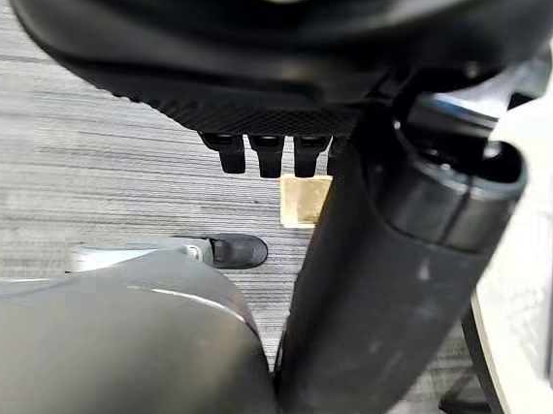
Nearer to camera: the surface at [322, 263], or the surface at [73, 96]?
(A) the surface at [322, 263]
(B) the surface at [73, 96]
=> (A) the surface at [322, 263]
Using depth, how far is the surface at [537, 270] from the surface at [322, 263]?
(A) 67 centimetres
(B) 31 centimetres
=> (B) 31 centimetres
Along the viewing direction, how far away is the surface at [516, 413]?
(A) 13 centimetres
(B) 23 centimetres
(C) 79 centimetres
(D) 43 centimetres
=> (B) 23 centimetres
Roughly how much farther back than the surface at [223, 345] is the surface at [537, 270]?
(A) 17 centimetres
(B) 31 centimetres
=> (A) 17 centimetres
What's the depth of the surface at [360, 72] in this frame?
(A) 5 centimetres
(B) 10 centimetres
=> (A) 5 centimetres
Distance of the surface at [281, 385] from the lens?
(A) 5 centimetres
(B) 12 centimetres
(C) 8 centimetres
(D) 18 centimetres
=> (C) 8 centimetres
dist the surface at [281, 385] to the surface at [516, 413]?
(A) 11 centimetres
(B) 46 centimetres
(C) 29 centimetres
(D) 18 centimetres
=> (C) 29 centimetres
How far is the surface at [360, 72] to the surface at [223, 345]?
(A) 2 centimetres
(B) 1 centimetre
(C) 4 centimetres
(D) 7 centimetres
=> (D) 7 centimetres
